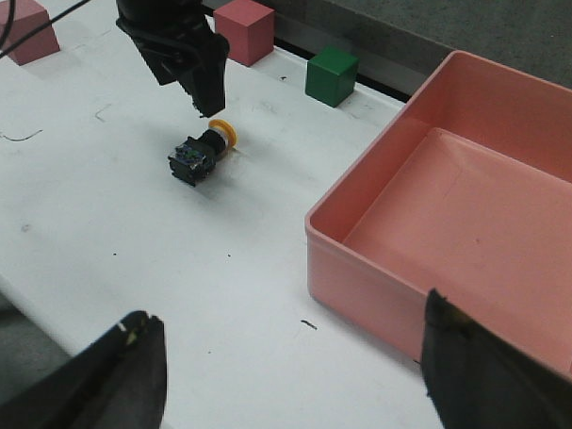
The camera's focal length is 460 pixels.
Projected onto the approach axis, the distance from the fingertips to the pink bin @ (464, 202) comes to 382 millimeters.
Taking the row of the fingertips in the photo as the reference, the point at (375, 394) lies below it.
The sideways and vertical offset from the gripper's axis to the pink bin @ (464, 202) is 192 millimeters right and 94 millimeters down.
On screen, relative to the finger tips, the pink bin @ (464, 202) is higher.
